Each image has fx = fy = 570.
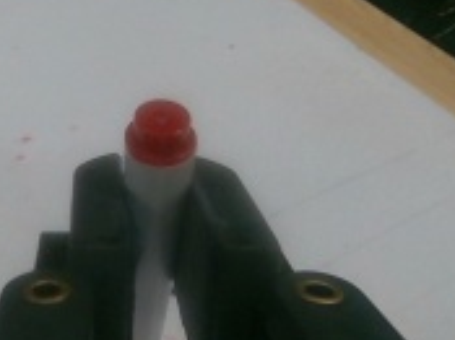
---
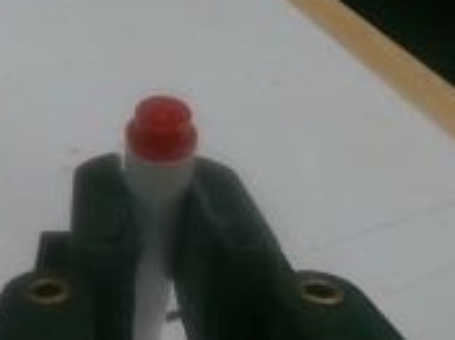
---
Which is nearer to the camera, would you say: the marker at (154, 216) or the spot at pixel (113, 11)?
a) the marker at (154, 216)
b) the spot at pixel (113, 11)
a)
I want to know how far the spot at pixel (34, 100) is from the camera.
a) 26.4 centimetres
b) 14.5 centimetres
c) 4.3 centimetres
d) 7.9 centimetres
a)
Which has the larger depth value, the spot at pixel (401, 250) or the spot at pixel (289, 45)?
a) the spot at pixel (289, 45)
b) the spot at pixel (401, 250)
a)
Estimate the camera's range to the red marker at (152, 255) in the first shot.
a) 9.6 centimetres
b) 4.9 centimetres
a)
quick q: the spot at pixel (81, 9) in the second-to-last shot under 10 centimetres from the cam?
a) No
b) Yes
a)
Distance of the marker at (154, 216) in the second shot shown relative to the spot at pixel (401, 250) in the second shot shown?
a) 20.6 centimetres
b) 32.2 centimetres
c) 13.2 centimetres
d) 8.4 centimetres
a)
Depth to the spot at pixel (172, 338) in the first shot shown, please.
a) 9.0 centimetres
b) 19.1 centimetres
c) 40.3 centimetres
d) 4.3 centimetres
b)
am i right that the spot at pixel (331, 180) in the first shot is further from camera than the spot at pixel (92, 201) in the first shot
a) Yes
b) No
a)
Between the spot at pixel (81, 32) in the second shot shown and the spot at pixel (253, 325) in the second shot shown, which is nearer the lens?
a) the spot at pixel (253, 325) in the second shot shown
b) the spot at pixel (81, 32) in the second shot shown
a)
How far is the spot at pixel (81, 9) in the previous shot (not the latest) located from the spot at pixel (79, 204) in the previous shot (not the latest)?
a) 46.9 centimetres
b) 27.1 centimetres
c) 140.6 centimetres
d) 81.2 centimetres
b)
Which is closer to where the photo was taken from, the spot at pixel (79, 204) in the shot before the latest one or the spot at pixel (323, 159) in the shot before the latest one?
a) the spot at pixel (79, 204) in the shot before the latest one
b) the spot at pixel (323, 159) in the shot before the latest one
a)
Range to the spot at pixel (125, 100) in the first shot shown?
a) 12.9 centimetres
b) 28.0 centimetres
b)
